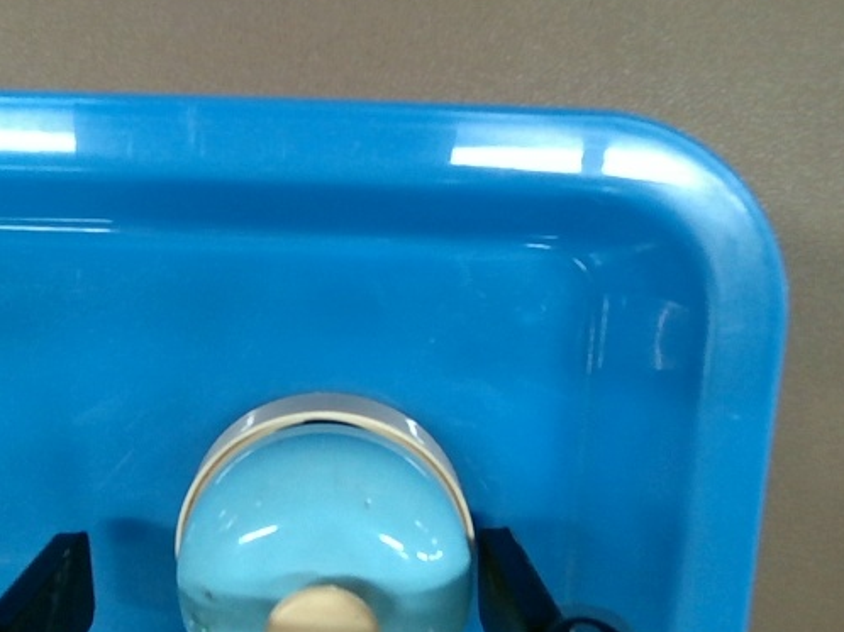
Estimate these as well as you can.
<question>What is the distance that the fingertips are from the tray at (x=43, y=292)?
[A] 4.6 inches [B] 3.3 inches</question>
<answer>[B]</answer>
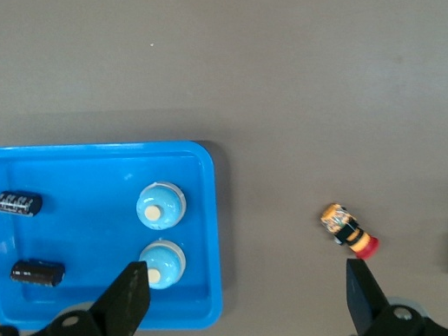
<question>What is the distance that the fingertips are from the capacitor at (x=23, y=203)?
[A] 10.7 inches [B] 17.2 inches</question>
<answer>[B]</answer>
